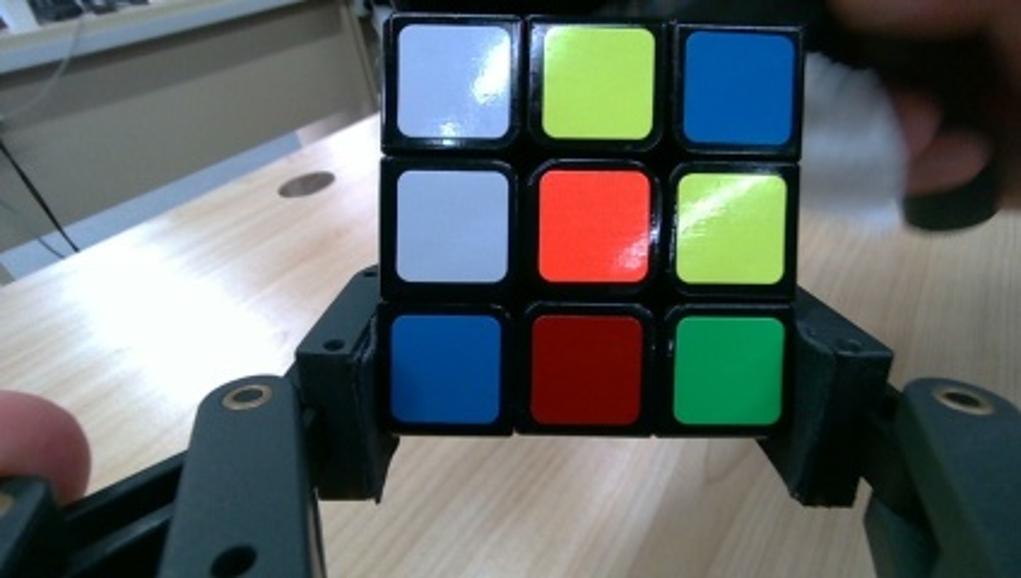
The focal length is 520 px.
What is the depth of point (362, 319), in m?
0.079
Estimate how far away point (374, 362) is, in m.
0.076
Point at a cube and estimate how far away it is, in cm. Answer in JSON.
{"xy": [588, 229], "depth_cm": 7.3}
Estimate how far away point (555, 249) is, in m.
0.074
